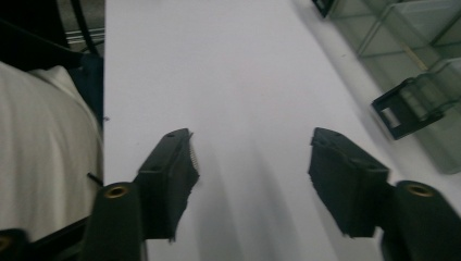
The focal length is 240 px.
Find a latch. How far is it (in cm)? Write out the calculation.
Location: (399, 111)
Endpoints: (397, 86), (418, 128)
Apparent size = √((418 - 397)² + (128 - 86)²) = 47 px
Physical size ≈ 2.6 cm
Distance from the camera = focal length · physical size / apparent size = 240 · 2.6 / 47 = 13.3 cm
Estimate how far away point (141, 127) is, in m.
0.14
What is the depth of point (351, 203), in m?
0.07
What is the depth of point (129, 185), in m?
0.07
